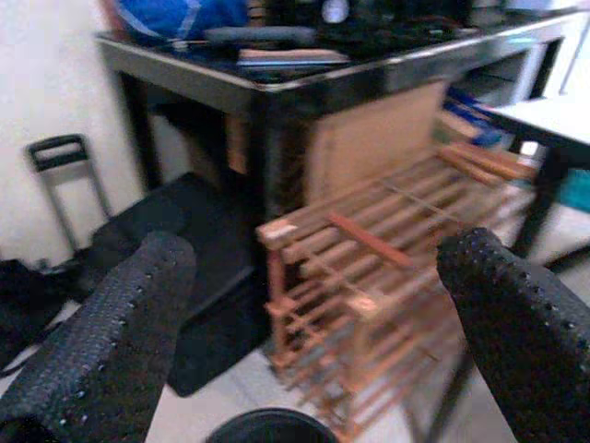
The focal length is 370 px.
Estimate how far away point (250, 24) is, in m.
0.903
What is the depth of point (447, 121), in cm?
96.6
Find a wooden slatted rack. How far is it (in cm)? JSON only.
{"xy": [365, 322], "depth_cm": 49.2}
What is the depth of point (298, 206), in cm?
69.5
